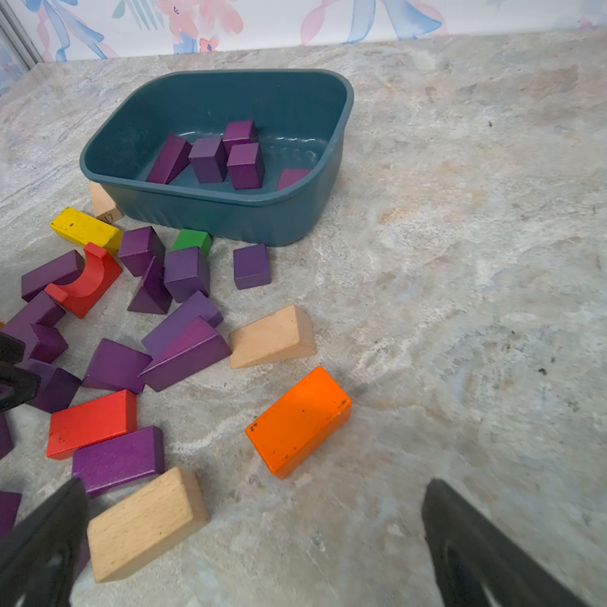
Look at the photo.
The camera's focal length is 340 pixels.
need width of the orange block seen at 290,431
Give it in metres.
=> 0.038 m.
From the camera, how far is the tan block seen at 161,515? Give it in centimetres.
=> 21.1 cm.
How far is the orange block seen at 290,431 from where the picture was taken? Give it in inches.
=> 8.7 in.
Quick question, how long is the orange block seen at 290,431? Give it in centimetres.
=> 6.6 cm.
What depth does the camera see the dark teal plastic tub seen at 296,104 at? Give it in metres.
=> 0.349 m.
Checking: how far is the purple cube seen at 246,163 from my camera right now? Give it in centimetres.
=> 34.8 cm.
